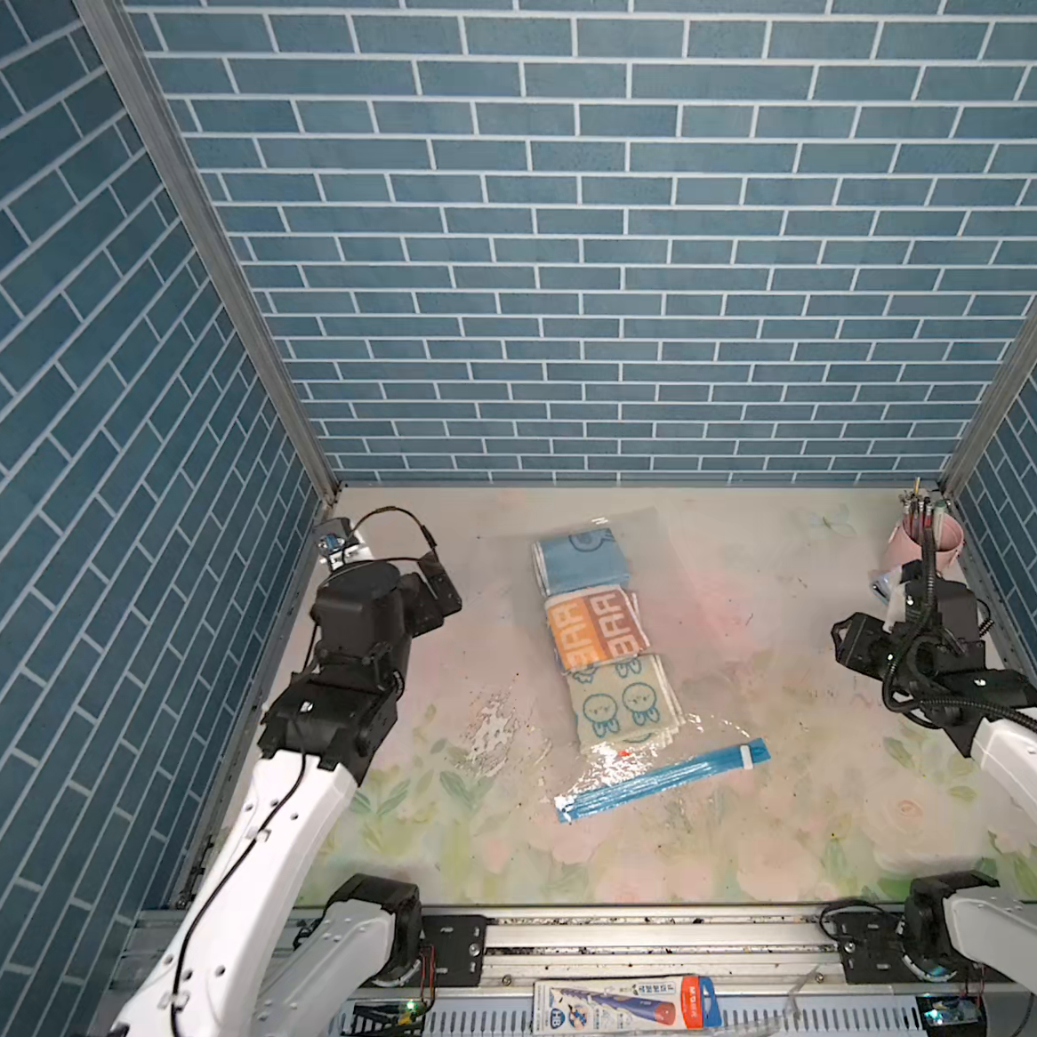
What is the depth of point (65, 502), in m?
0.670
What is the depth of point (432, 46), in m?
0.744
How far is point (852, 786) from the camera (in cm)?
88.1
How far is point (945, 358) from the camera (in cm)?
107.0
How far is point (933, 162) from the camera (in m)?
0.840
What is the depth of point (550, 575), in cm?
108.3
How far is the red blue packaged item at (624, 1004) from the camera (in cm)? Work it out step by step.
Edges: (530, 1007), (719, 1000)
Actual span ≈ 20.6 cm
Apparent span = √((719 − 530)² + (1007 − 1000)²) = 189 px
Focal length ≈ 650 px
Distance = focal length × actual span / apparent span = 650 × 20.6 / 189 = 70.8 cm
